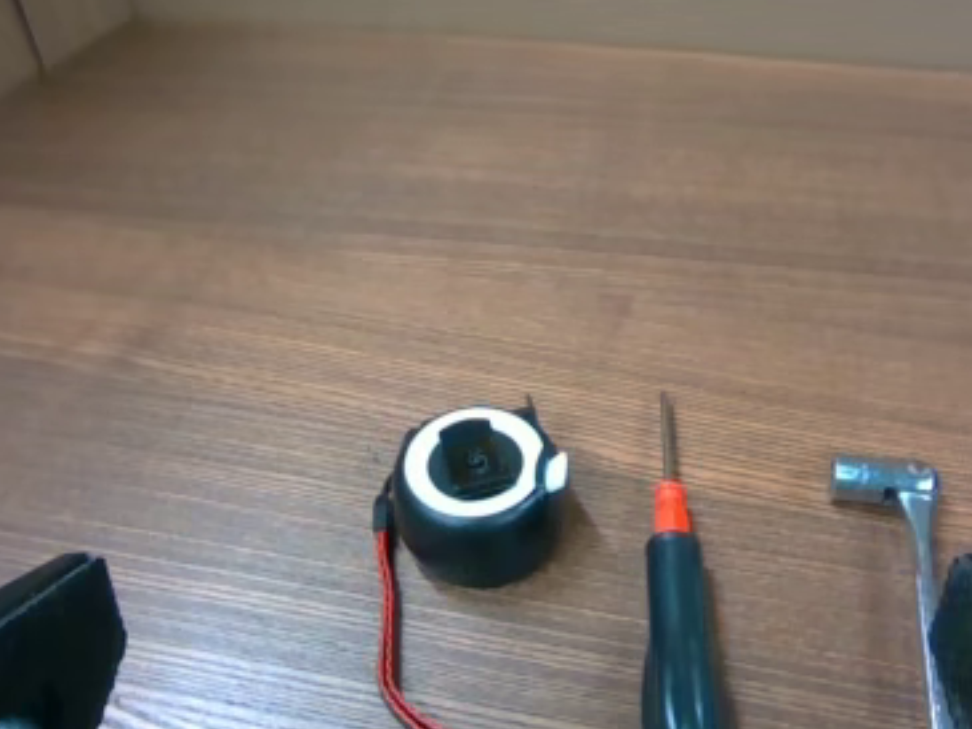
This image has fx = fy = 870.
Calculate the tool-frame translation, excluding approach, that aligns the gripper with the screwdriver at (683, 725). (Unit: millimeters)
38 to the right, then 124 down

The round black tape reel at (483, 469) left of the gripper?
yes

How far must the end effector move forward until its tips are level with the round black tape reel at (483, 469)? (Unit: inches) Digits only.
5.8

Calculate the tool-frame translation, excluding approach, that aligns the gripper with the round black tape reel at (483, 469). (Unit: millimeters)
16 to the left, then 97 down

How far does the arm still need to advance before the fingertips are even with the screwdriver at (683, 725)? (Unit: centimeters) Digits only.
7.7

